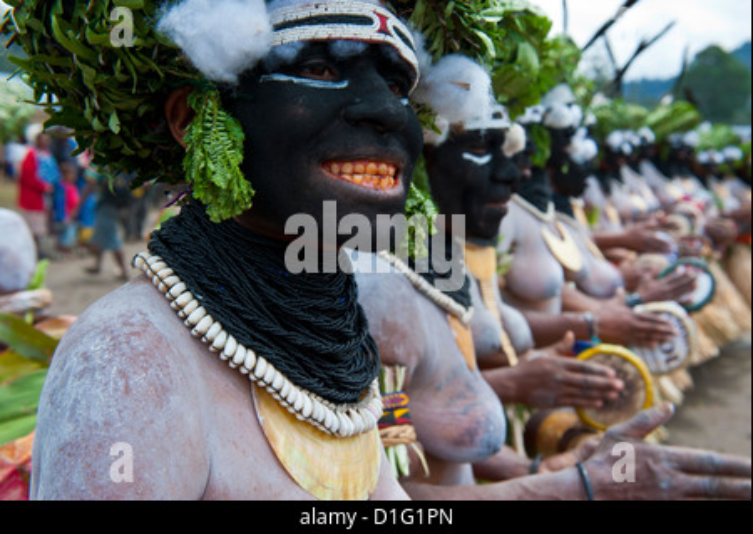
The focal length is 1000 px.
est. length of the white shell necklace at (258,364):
21.6 cm.
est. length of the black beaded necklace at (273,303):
20.7 cm.
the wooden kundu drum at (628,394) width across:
13.0 cm.
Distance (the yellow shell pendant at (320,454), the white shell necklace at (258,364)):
9.4 cm.
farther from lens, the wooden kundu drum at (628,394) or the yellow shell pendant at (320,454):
The wooden kundu drum.
